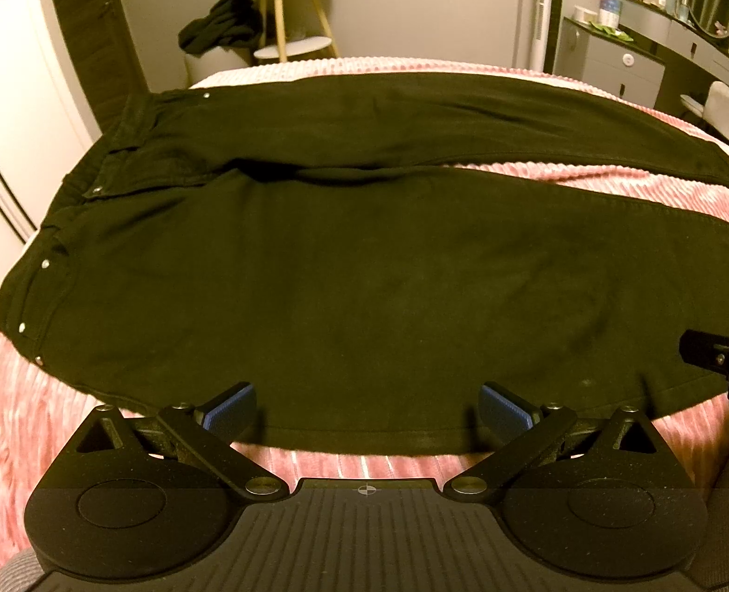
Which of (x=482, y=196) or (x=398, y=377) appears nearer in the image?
(x=398, y=377)

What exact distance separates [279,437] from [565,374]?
18.2 centimetres

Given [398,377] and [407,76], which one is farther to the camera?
[407,76]

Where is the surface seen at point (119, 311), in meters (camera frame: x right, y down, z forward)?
(-0.199, 0.011, 0.234)

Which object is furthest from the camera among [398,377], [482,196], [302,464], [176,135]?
[176,135]

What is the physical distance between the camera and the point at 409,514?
55mm

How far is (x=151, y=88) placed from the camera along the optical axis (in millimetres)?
1782

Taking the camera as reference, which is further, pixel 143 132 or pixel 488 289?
pixel 143 132

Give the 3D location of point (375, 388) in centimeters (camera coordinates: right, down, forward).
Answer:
(0.6, 5.5, 20.2)

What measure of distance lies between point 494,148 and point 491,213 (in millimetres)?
101

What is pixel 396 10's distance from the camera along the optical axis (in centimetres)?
132.5

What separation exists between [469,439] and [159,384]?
0.656 ft

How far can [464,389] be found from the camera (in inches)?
7.81

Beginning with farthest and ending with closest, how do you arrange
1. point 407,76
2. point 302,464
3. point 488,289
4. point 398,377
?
point 407,76 > point 488,289 > point 398,377 > point 302,464

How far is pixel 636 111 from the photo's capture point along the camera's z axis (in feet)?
1.271

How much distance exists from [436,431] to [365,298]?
100mm

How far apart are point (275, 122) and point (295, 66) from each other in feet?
0.715

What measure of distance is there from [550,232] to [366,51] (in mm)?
1787

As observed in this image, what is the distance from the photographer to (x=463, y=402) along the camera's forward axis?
7.62 inches

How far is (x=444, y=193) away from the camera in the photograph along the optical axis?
286 mm

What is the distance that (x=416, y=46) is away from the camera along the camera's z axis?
4.816ft

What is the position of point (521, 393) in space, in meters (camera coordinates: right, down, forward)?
(0.096, 0.059, 0.193)

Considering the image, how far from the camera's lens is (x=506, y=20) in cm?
123.8
